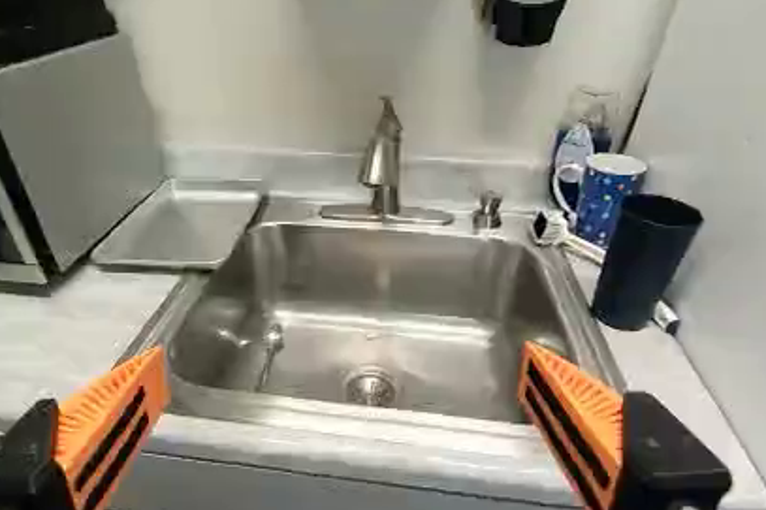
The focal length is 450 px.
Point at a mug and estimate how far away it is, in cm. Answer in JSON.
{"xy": [606, 194], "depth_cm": 72.0}
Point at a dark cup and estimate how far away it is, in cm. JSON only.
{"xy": [648, 264], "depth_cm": 54.3}
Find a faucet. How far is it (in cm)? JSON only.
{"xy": [384, 164], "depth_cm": 62.6}
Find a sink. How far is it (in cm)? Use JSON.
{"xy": [414, 292], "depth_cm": 89.2}
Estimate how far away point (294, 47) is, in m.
0.83
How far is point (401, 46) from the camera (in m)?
0.81
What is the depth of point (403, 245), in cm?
85.4
